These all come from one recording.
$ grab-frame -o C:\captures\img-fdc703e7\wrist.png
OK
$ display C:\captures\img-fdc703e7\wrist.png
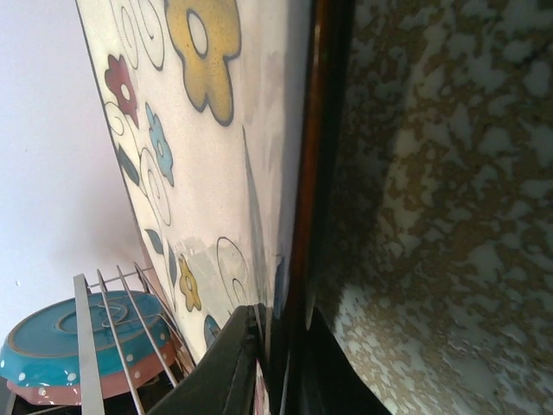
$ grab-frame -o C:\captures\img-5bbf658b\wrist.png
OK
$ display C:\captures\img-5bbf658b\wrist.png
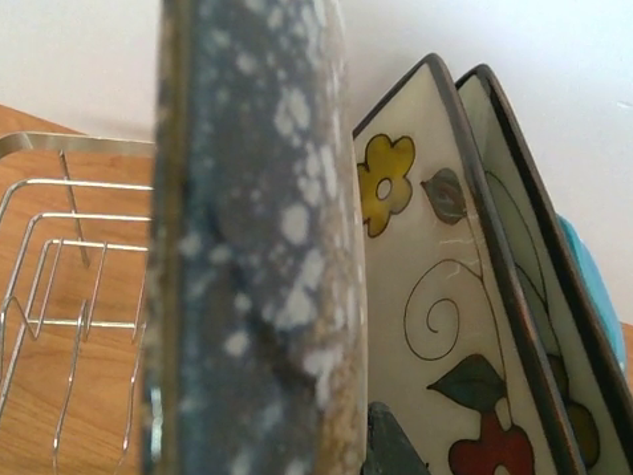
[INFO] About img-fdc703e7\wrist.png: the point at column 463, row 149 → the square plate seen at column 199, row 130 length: 9 centimeters.
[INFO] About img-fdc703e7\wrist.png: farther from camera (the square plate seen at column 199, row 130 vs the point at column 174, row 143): The point at column 174, row 143.
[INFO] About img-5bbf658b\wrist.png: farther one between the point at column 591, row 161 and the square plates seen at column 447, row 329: The point at column 591, row 161.
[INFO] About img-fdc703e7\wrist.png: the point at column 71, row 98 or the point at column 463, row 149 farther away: The point at column 71, row 98.
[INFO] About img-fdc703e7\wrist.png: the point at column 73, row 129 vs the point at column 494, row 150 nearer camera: The point at column 494, row 150.
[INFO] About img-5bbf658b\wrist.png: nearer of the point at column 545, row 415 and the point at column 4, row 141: The point at column 545, row 415.
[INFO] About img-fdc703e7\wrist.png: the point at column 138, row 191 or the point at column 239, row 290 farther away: The point at column 138, row 191.
